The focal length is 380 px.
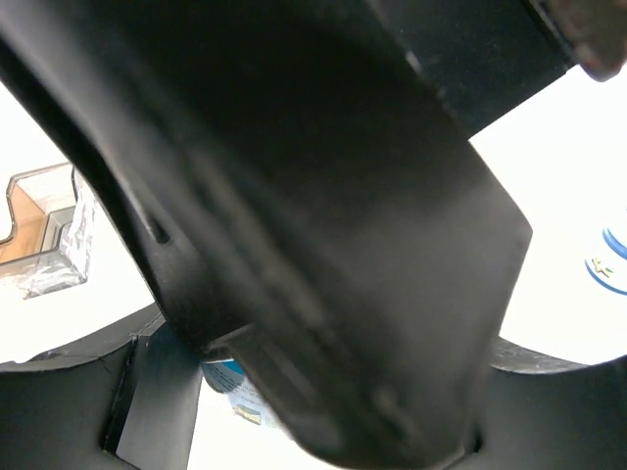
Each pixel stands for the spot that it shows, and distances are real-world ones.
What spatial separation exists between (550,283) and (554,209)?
0.301 ft

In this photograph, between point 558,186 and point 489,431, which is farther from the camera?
point 558,186

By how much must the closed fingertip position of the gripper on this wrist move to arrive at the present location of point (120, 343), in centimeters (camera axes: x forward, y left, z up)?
(-6.8, 3.6, -0.6)

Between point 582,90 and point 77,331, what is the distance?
67.2 centimetres

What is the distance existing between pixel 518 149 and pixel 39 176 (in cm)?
59.4

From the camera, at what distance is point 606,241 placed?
0.337 meters

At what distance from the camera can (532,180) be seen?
41.4cm

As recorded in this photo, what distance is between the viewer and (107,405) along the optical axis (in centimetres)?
6.7

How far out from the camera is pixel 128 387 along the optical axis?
74 mm

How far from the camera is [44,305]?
42.5 cm

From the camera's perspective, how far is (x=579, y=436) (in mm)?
42

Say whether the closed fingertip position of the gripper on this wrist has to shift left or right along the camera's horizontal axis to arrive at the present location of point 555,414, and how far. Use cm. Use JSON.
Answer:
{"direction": "right", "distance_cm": 3.5}

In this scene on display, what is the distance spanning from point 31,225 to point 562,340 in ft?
2.046

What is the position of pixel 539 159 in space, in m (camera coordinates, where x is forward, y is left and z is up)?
(0.433, -0.254, 0.093)

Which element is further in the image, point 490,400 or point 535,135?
point 535,135

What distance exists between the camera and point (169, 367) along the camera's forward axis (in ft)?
0.312

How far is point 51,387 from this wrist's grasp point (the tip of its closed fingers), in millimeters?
101

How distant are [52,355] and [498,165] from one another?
0.458 m

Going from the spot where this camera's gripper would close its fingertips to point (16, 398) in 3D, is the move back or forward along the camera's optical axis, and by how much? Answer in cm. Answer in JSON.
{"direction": "back", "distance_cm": 10.1}

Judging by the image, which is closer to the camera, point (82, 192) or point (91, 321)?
point (91, 321)

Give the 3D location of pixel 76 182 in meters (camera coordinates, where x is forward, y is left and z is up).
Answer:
(0.475, 0.299, 0.073)

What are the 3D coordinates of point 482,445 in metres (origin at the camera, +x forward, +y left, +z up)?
(0.064, -0.028, -0.034)

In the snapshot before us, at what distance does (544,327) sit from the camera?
31.3 cm

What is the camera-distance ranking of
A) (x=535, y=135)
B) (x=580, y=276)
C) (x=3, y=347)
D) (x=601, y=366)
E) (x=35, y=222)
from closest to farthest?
(x=601, y=366)
(x=580, y=276)
(x=3, y=347)
(x=535, y=135)
(x=35, y=222)

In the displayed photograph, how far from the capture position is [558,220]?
0.376 m

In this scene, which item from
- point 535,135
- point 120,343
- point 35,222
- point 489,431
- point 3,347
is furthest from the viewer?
point 35,222
